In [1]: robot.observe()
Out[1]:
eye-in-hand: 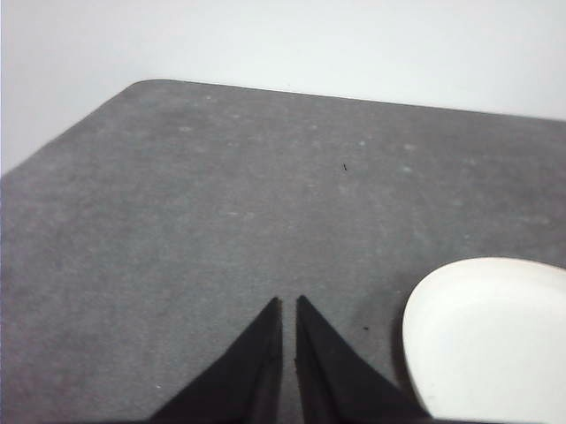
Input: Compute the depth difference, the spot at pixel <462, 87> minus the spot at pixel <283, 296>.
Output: 41.4 centimetres
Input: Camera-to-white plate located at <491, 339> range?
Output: 27.7 centimetres
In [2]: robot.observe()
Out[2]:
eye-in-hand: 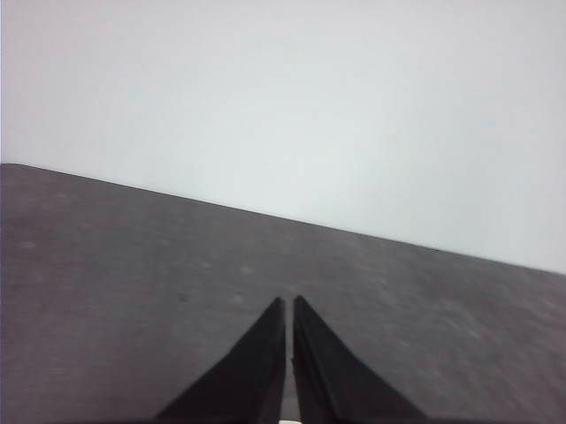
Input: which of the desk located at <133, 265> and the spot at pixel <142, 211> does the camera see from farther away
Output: The spot at pixel <142, 211>
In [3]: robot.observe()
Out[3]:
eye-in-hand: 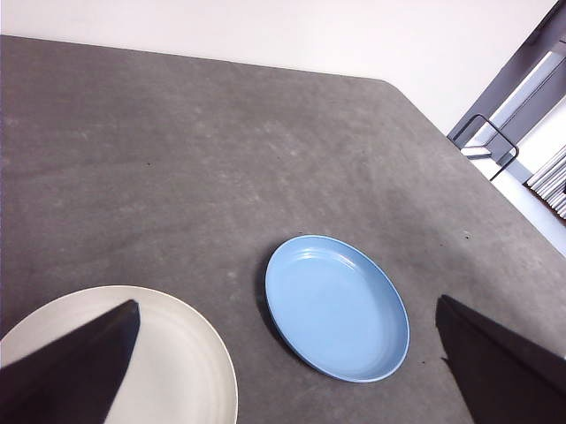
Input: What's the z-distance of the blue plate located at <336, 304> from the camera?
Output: 51.6 centimetres
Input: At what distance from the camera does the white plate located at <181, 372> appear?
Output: 38.3 centimetres
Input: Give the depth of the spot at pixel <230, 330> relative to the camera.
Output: 43.4 centimetres
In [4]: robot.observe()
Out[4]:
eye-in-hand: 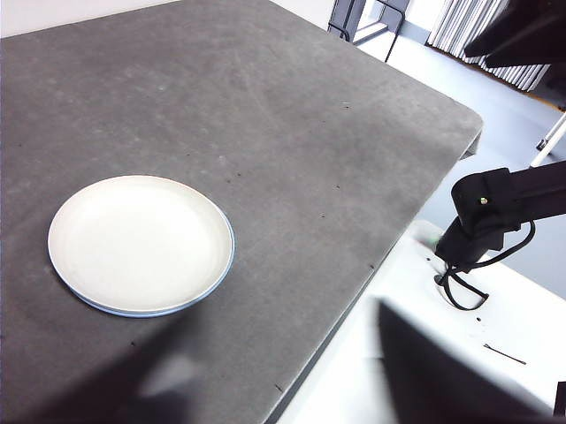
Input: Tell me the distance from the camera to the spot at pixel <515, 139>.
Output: 255.2 centimetres
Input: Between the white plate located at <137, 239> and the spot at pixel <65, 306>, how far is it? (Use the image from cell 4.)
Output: 11.1 centimetres
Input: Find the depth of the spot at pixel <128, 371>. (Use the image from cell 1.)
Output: 23.3 centimetres
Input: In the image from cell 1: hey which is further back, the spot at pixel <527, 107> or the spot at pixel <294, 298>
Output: The spot at pixel <527, 107>
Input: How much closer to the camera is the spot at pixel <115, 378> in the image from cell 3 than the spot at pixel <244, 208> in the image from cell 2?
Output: 71.3 centimetres
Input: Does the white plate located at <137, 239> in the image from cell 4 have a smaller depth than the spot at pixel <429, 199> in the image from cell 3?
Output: Yep
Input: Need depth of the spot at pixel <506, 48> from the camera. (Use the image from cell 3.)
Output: 138.7 centimetres
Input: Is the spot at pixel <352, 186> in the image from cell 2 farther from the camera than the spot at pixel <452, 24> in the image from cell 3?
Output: Nope
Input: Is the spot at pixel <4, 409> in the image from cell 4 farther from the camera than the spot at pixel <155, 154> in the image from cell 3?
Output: Nope
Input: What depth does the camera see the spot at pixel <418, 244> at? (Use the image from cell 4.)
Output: 61.5 centimetres
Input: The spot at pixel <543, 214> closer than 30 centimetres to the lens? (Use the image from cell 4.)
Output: Nope
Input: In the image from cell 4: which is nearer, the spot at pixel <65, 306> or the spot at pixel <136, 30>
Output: The spot at pixel <65, 306>
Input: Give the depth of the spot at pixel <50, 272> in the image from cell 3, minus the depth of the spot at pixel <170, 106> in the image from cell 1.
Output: -20.6 centimetres
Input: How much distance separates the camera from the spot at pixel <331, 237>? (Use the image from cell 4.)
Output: 58.7 centimetres
